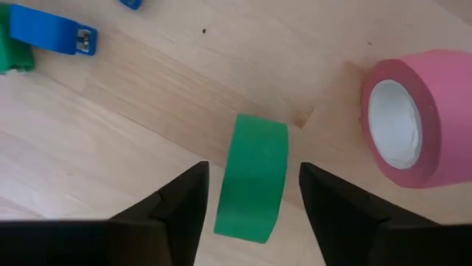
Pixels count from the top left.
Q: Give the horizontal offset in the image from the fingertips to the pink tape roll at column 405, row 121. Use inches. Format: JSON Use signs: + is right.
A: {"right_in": 2.5}
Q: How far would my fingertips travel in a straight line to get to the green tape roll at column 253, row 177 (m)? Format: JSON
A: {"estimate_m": 0.017}
